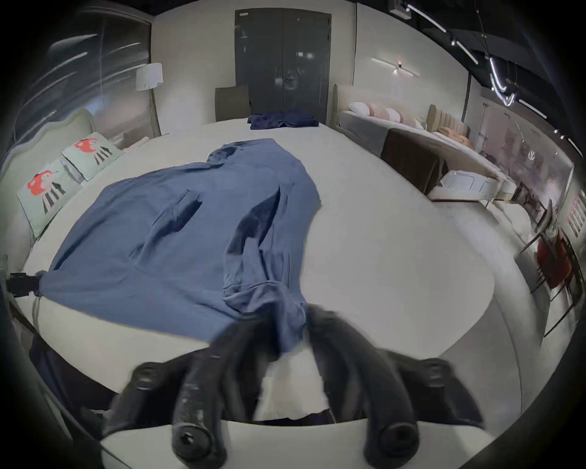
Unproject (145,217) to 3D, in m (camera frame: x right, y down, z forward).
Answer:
(-0.248, -0.030, 0.223)

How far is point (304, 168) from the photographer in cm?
33.9

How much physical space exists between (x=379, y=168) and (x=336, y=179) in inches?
6.59

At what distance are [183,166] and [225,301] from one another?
1.264 ft

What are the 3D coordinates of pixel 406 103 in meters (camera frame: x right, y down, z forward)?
(2.165, -2.486, 2.185)

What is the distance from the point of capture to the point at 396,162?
132.7 cm

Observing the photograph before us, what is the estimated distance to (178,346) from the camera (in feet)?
0.318

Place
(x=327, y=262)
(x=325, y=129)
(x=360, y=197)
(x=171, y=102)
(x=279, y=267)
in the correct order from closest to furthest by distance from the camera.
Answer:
(x=279, y=267) → (x=327, y=262) → (x=360, y=197) → (x=325, y=129) → (x=171, y=102)

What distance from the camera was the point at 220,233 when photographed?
0.202m

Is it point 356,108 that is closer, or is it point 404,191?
point 404,191

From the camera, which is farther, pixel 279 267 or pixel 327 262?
pixel 327 262

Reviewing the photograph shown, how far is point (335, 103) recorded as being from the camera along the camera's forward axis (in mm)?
2228

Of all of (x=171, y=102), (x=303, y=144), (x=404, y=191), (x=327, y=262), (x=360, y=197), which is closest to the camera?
(x=327, y=262)

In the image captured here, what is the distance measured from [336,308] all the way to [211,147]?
0.577 metres

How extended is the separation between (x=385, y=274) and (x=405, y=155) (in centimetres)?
151.7

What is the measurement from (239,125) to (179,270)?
0.908m

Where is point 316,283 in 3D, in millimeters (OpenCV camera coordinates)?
(23, 49, 169)

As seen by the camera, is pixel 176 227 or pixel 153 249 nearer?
pixel 153 249

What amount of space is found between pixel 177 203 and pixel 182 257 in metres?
0.111

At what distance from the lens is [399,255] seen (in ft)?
0.652

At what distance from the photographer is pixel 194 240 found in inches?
7.53

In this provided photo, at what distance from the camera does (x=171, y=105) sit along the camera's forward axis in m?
1.733

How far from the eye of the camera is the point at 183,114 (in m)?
1.910
